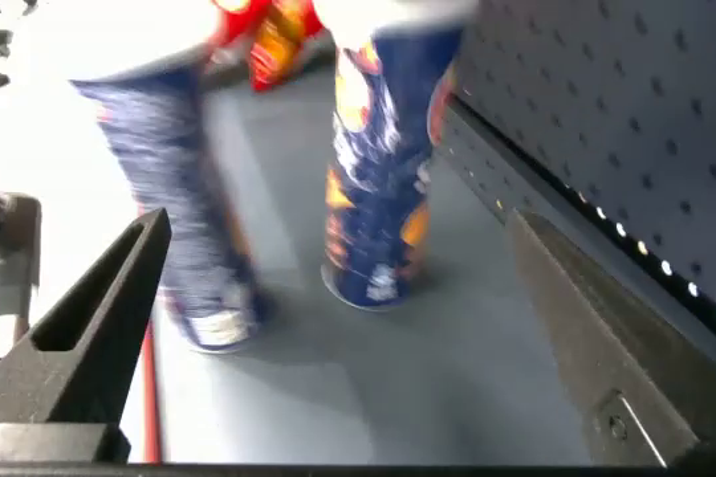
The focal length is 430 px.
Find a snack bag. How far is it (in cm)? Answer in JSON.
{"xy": [291, 25], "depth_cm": 53.9}
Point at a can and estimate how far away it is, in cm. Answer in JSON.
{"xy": [397, 37], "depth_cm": 17.5}
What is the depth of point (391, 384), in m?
0.289
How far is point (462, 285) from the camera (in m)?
0.335
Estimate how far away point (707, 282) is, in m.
0.241
